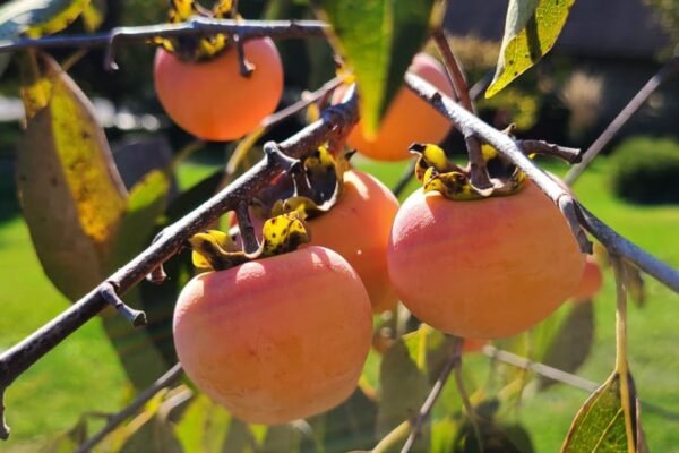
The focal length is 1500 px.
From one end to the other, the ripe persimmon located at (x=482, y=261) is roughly 2.2 inches.
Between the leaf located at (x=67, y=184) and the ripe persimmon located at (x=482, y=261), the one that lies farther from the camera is the leaf.
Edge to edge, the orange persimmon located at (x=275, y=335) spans 2.2 inches.
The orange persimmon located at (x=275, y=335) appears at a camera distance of 16.5 inches.
